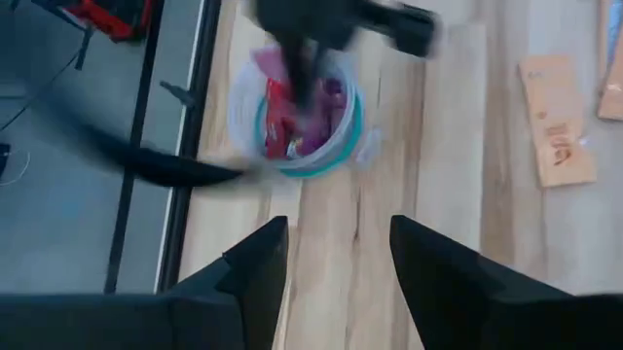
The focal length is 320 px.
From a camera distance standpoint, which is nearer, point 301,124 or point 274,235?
point 274,235

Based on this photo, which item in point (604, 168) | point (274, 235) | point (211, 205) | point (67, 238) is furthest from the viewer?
point (67, 238)

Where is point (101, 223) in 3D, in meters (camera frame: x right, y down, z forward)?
(-1.125, 0.244, 1.655)

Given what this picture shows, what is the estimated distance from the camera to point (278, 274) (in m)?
0.09

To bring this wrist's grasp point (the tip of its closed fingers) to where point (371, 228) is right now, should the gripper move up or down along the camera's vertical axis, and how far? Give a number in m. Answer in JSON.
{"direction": "down", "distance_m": 0.047}

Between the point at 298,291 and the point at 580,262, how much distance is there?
0.32m

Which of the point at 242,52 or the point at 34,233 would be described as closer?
the point at 242,52

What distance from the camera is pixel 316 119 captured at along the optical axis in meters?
0.38

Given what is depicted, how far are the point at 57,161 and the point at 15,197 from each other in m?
0.39

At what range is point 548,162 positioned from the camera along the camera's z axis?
33.7cm

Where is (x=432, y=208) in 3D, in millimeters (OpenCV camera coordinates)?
(141, 37, 373)

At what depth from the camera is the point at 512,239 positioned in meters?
0.35

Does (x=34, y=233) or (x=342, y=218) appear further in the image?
(x=34, y=233)

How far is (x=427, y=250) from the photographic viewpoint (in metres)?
0.08

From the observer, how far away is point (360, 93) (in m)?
0.42

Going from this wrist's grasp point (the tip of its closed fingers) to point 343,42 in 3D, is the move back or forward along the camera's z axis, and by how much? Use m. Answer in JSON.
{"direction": "forward", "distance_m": 0.143}

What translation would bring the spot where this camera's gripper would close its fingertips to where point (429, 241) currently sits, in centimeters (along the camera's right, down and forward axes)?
(2.1, -0.2, -2.6)

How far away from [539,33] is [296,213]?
0.37 meters

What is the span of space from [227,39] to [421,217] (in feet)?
1.37

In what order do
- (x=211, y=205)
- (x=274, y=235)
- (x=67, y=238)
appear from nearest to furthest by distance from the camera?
(x=274, y=235)
(x=211, y=205)
(x=67, y=238)

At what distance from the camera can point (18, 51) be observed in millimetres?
2155

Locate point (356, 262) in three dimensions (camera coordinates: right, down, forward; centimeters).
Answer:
(5.5, 11.1, 40.6)

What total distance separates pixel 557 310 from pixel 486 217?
1.149 ft

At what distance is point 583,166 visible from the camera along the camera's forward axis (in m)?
0.33

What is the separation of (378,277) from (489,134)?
8.48 inches

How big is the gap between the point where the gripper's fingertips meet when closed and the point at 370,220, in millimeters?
305

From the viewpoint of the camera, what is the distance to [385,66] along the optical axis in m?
0.42
